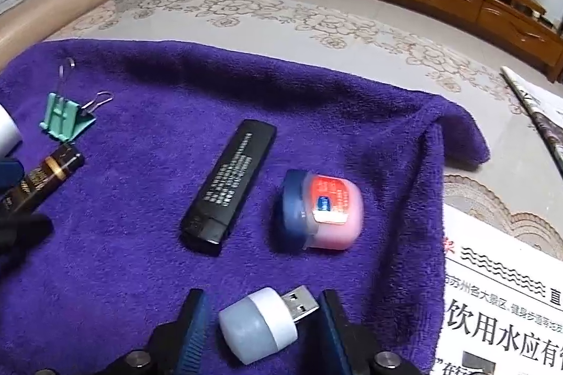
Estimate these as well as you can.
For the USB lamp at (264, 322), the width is 2 centimeters.
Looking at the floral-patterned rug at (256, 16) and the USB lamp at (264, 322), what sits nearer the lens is the USB lamp.
